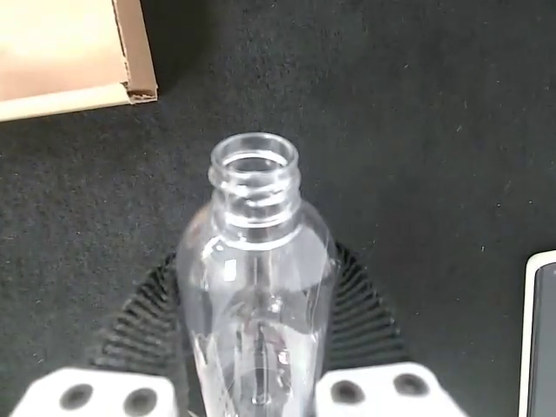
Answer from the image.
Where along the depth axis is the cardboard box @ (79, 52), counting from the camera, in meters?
About 0.186 meters from the camera.
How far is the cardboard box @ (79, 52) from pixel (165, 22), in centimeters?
Straight line: 4.3 centimeters.
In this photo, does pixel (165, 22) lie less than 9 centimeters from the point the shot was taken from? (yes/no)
No
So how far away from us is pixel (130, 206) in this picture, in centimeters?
Around 21.1 centimeters.
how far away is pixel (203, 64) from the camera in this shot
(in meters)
Roughly 0.192 meters.
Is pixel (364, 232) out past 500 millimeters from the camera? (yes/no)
No
